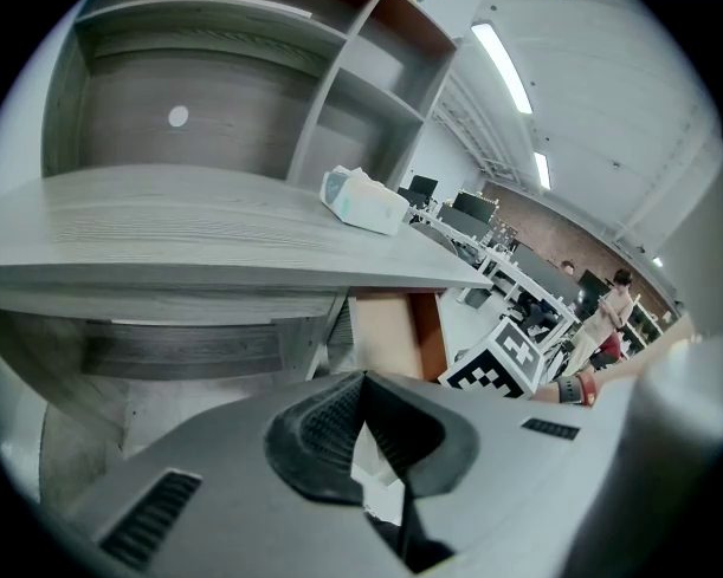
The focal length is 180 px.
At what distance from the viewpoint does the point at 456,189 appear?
382.6 cm

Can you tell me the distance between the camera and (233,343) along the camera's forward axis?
41.1 centimetres

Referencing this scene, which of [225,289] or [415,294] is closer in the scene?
[225,289]

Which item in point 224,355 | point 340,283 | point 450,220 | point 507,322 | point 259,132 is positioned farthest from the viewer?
point 450,220

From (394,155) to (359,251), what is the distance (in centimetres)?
44.3

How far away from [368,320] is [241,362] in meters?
0.404

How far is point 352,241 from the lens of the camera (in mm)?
164

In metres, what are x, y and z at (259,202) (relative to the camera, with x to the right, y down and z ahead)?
(-0.109, -0.093, 0.165)

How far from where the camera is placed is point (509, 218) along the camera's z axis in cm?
359.6

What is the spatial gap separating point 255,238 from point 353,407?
0.120 meters

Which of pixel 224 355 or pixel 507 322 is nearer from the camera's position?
pixel 507 322

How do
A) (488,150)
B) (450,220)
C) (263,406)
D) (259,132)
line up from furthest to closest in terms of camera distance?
1. (488,150)
2. (450,220)
3. (259,132)
4. (263,406)

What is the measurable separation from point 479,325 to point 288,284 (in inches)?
91.04

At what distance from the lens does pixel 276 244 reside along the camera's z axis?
0.106m

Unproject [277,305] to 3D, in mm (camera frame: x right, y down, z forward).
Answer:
(-76, 15, 153)

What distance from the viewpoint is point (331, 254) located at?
124mm

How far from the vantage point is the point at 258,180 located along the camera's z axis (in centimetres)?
28.2

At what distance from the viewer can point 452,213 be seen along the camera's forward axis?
2.199 m

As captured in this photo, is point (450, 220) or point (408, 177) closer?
point (450, 220)

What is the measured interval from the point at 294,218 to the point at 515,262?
2.247m

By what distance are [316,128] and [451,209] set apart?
240.3 cm

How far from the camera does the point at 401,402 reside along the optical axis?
75 mm

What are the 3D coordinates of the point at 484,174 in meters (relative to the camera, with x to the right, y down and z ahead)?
(3.343, -3.085, 3.781)
